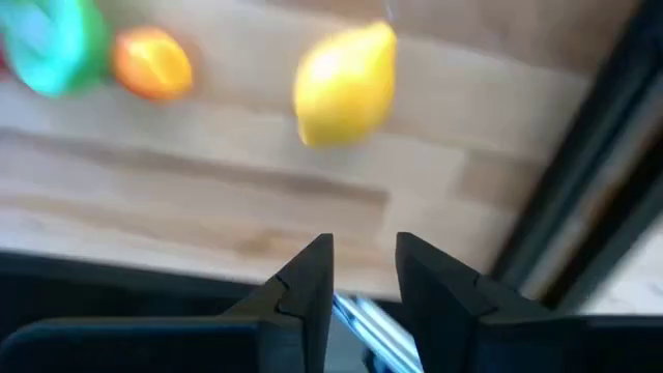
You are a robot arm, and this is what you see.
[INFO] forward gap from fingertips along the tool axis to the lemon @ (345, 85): 4.9 cm.
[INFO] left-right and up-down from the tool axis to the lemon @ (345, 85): Left: 0.7 cm, then up: 4.6 cm.
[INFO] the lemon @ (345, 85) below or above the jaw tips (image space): Above.
